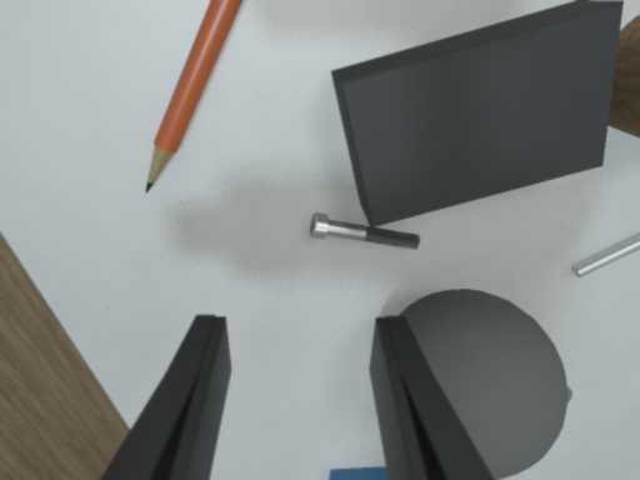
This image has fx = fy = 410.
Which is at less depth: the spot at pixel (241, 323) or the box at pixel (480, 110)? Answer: The box at pixel (480, 110)
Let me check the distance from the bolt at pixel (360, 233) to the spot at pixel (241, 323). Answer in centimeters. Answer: 6.5 centimeters
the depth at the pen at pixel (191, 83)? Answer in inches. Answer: 4.5 inches
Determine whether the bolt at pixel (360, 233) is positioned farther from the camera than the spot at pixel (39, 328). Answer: No
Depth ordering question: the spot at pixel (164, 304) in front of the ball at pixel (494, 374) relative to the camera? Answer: No
